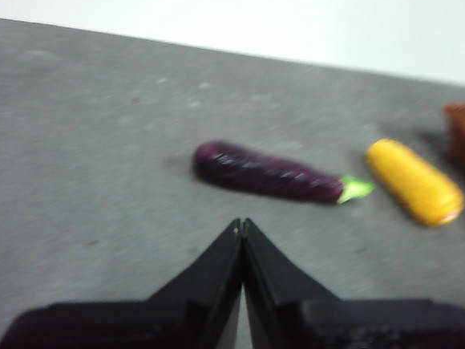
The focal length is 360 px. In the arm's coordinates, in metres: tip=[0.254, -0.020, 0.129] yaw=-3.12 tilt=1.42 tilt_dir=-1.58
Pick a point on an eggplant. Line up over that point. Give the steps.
Eggplant: pixel (265, 172)
Where the gripper would land: below the image
Offset right in the image ~ 0.039 m
Offset up in the image ~ 0.189 m
Image right, in the arm's axes = (cos(yaw), sin(yaw)) = (cos(-3.12), sin(-3.12)) = (-1.000, -0.022)
Image up, in the arm's axes = (-sin(yaw), cos(yaw)) = (0.022, -1.000)
Move = offset right * image right + offset up * image up = 0.039 * (-1.000, -0.022) + 0.189 * (0.022, -1.000) = (-0.035, -0.190) m
New position = tip + move = (0.254, -0.020) + (-0.035, -0.190) = (0.219, -0.210) m
Length of the move = sqrt((-0.035)**2 + (-0.190)**2) = 0.193 m
Lined up before moving (within 0.02 m)? 0.193 >= 0.02, so no
